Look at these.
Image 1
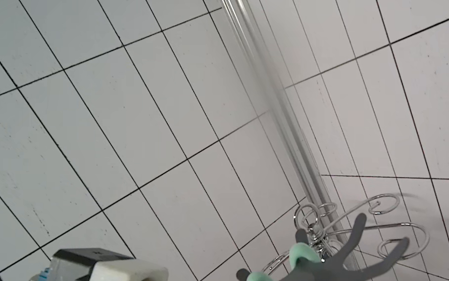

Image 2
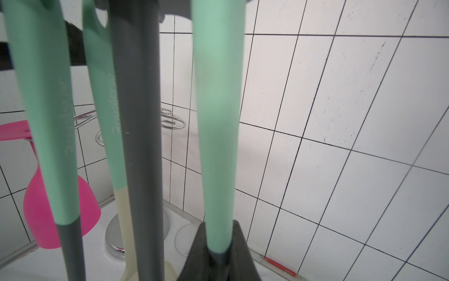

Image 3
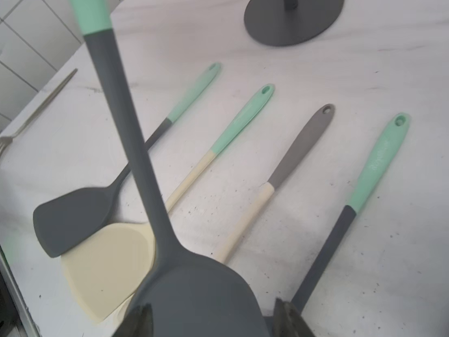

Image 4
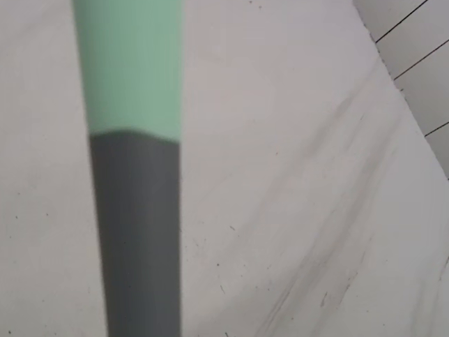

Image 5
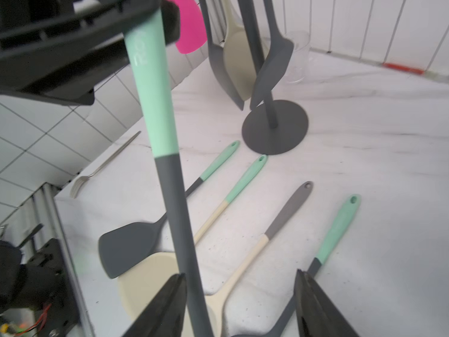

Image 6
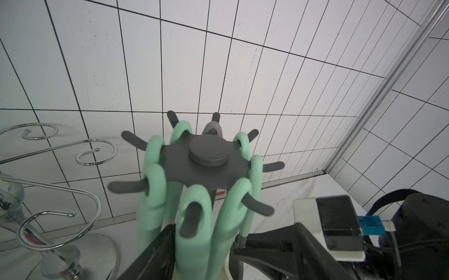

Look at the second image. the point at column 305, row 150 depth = 31 centimeters.
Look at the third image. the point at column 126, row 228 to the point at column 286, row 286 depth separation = 7 centimeters.
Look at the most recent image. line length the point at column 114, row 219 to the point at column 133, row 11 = 45 centimeters.
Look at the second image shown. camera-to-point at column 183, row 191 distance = 49 centimeters.
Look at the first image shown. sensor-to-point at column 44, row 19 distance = 51 centimeters.
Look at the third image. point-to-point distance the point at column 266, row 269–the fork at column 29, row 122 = 50 centimeters.
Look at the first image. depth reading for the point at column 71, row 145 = 51 centimeters.
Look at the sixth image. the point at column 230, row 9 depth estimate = 29 centimeters.
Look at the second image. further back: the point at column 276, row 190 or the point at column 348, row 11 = The point at column 276, row 190.
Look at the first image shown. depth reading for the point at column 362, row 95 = 42 centimeters.
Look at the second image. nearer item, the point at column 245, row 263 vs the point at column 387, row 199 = The point at column 245, row 263.
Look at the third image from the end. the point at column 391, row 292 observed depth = 46 centimeters.
